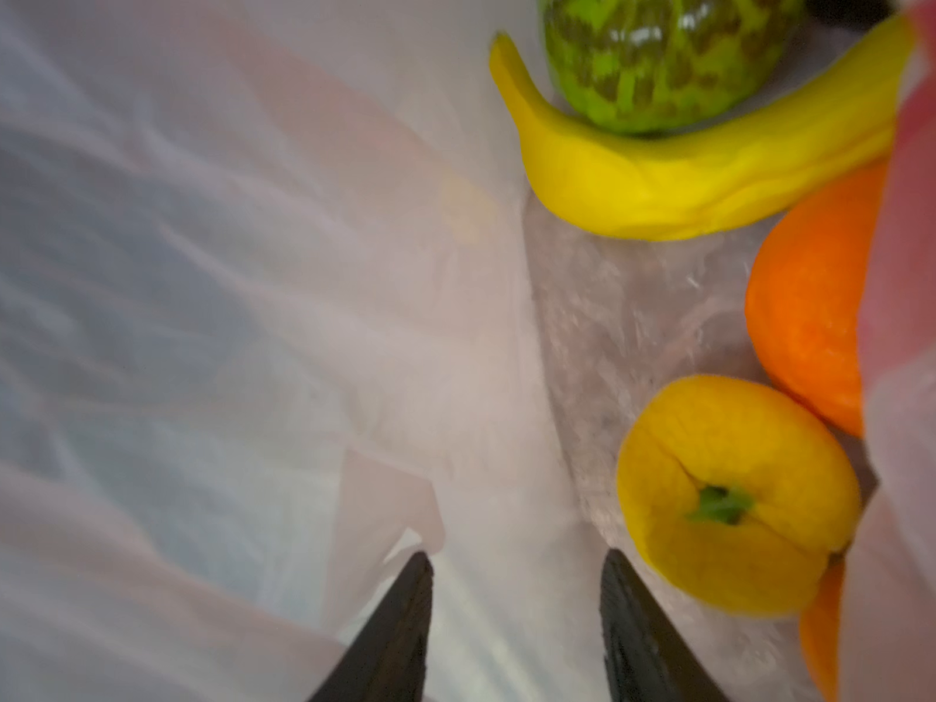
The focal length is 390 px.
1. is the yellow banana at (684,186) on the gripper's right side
yes
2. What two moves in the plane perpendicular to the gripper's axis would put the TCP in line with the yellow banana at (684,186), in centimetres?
It's 5.5cm right and 7.4cm up in the gripper's frame.
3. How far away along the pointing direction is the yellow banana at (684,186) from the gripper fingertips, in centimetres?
Estimated 7.1cm.
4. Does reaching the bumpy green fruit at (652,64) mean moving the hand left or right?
For the bumpy green fruit at (652,64), it's right.
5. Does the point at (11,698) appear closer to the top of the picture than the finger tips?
No.
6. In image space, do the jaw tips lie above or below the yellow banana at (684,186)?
The jaw tips appear below the yellow banana at (684,186) in the image.
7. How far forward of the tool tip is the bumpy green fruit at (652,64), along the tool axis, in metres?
Around 0.075m forward.
